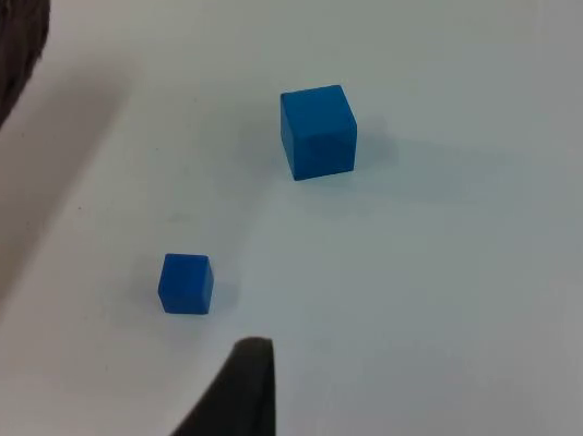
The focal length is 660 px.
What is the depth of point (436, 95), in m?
0.589
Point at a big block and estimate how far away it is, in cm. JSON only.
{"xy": [319, 131], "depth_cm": 48.7}
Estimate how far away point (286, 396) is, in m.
0.408
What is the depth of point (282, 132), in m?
0.543
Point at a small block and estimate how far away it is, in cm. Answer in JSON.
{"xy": [185, 285], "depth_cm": 42.7}
